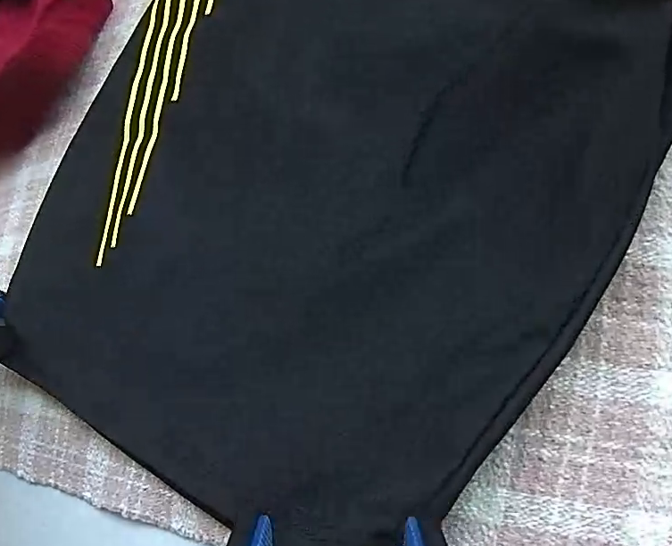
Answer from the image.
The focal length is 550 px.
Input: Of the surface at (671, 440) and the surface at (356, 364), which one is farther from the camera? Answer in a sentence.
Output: Of the two, the surface at (356, 364) and the surface at (671, 440), the farther is the surface at (356, 364).
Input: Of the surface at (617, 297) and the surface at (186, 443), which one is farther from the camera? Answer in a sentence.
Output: Of the two, the surface at (186, 443) and the surface at (617, 297), the farther is the surface at (186, 443).
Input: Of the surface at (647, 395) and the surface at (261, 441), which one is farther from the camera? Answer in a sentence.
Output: Of the two, the surface at (261, 441) and the surface at (647, 395), the farther is the surface at (261, 441).
